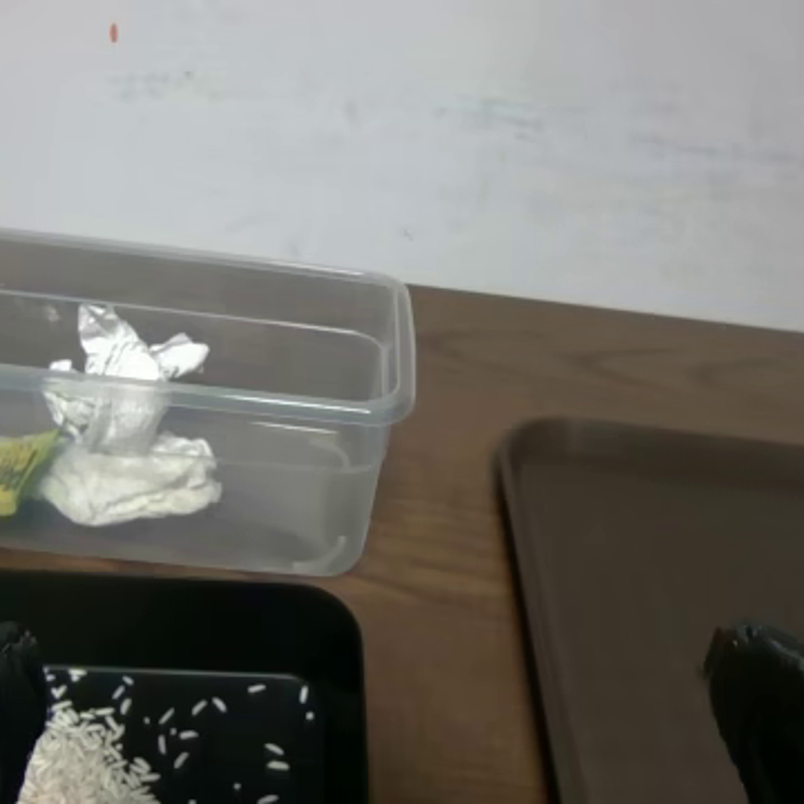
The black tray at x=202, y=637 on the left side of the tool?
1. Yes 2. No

1. Yes

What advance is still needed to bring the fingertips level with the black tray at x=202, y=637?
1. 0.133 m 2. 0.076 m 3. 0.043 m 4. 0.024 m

1. 0.133 m

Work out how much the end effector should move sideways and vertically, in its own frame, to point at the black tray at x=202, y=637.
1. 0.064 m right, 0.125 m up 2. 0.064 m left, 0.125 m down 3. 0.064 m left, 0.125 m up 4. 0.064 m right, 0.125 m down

2. 0.064 m left, 0.125 m down

